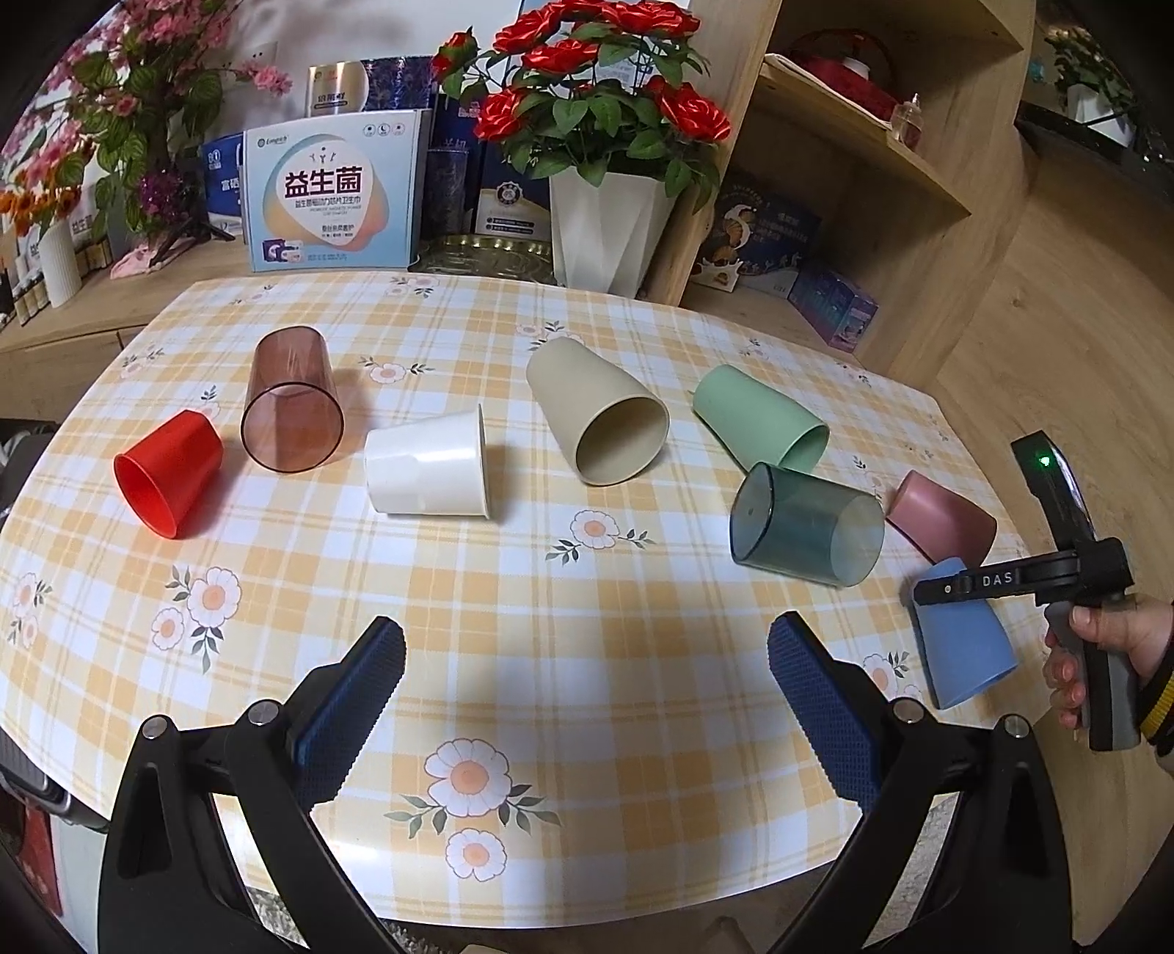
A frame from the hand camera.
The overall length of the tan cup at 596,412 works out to 11.7 centimetres.
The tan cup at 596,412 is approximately 6.3 centimetres in width.
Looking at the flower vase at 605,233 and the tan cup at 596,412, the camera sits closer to the tan cup.
